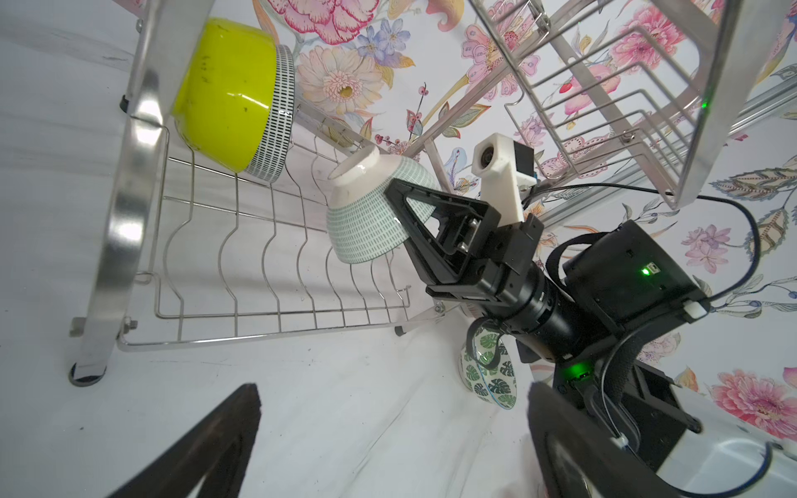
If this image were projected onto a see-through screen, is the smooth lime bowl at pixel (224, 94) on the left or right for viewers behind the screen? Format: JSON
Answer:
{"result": "right"}
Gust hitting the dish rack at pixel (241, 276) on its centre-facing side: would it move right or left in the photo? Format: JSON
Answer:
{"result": "left"}
